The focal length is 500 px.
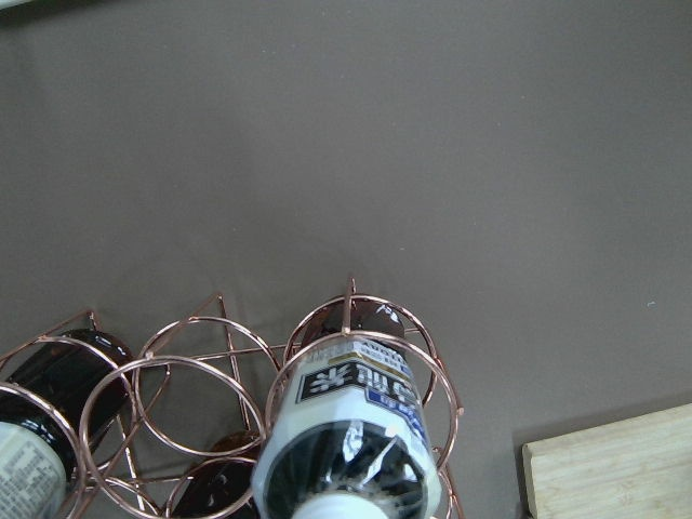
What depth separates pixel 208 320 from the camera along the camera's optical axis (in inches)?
13.37

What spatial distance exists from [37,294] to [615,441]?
42.2 centimetres

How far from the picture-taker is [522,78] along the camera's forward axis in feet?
1.07

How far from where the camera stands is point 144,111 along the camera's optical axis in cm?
31.1

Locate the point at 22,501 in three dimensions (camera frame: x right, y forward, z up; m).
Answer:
(-0.136, 0.207, -0.102)

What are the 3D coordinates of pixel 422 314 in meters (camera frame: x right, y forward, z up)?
(0.053, 0.354, -0.040)

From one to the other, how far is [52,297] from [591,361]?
38.3 centimetres

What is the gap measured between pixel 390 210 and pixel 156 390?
20.6 cm

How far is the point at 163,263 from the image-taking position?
0.33 meters

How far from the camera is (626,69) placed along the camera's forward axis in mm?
332

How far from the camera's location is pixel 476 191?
340mm

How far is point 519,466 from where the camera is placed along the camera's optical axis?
38.6 centimetres

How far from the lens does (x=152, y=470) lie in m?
0.36

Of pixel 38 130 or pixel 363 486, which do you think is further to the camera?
pixel 38 130

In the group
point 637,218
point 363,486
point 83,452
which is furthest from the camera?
point 637,218

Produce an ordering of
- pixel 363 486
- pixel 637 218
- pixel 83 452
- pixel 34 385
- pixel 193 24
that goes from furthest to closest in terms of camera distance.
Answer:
1. pixel 637 218
2. pixel 193 24
3. pixel 34 385
4. pixel 83 452
5. pixel 363 486

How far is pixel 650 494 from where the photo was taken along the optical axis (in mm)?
383

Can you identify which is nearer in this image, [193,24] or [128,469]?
[193,24]

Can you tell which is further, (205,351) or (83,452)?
(205,351)

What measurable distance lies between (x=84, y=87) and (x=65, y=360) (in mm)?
165

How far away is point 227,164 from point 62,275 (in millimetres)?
131

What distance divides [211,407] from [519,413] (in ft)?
0.75

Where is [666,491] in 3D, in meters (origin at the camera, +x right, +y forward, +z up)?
(0.247, 0.384, -0.181)
